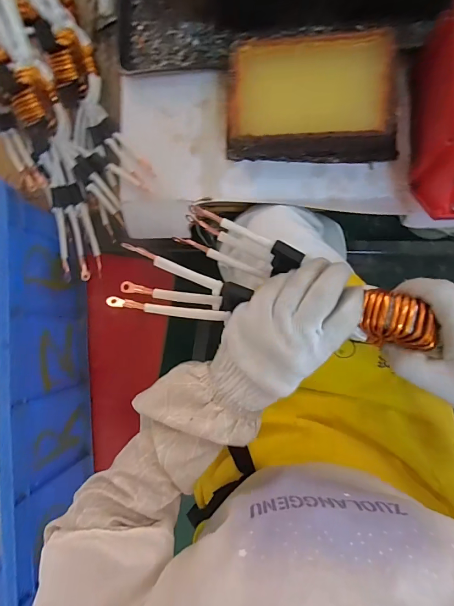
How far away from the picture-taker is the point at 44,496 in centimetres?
49.3

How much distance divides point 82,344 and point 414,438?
50.5 centimetres

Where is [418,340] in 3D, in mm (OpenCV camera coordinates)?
(164, 32, 307)

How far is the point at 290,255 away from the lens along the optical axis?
1.087ft

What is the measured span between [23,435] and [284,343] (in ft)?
1.24

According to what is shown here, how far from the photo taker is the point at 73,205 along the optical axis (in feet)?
1.84

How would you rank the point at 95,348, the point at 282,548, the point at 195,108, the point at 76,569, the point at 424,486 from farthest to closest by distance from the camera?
the point at 95,348
the point at 195,108
the point at 424,486
the point at 76,569
the point at 282,548

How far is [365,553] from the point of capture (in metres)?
0.23

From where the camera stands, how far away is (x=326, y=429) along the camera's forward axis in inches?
16.09

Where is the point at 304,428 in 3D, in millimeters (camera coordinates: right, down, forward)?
(89, 144, 412)

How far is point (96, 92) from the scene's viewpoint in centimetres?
54.8

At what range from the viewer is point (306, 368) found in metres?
0.29

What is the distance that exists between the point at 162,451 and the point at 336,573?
0.16 m

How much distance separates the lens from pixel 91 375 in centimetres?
61.2

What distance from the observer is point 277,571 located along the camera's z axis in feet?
0.70

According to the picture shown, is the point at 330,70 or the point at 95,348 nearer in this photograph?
the point at 330,70

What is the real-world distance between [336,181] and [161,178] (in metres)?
0.25

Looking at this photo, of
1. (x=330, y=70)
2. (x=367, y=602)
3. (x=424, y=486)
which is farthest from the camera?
(x=330, y=70)

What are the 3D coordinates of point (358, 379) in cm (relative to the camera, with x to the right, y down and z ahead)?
(15.2, 8.9, 41.6)

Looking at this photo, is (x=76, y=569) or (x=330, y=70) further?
(x=330, y=70)

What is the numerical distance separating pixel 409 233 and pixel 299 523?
40.41 inches

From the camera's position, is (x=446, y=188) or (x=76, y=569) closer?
(x=76, y=569)

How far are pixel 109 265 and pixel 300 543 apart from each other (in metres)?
0.46
